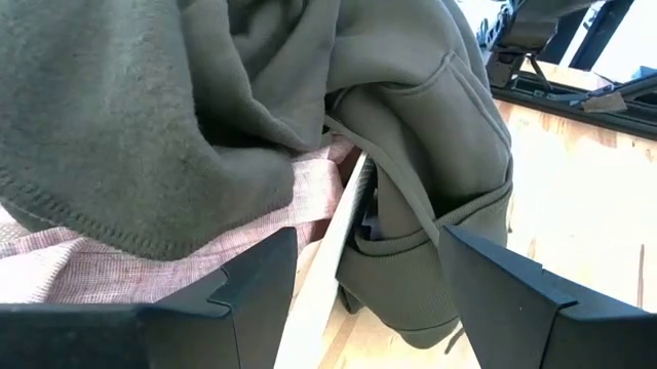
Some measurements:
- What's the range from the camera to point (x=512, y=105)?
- The depth is 0.619 meters.
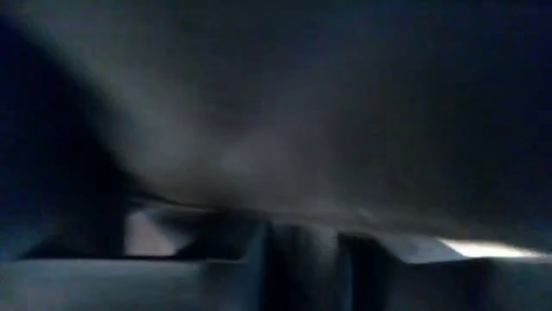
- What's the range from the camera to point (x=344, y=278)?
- The depth is 0.093 meters.
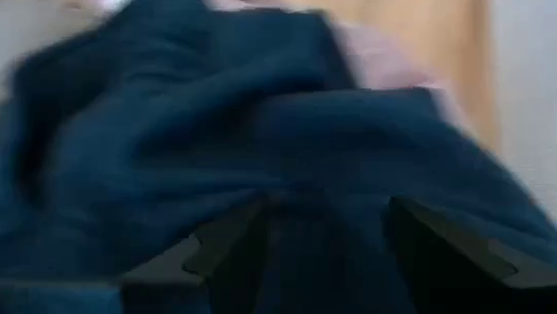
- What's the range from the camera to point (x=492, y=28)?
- The depth is 0.314 meters.
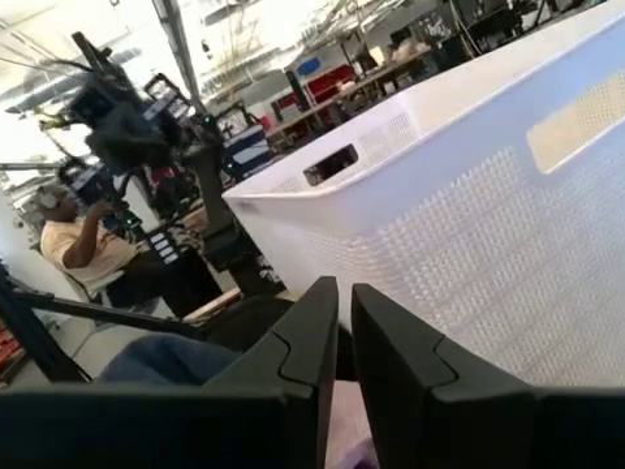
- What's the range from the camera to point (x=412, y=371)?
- The depth is 0.067 meters.
